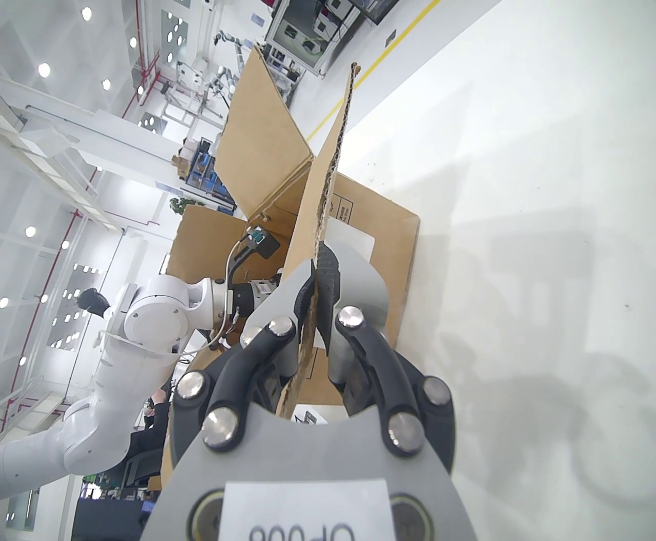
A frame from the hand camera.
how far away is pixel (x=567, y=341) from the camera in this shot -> 15.7cm or so.
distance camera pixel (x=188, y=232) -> Maybe 45.5cm.
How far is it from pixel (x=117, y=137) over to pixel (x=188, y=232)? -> ~660.6cm
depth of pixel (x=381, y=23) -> 215.2cm or so.
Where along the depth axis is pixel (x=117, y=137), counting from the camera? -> I'd say 495.2cm.
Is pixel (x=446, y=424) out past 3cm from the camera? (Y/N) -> Y
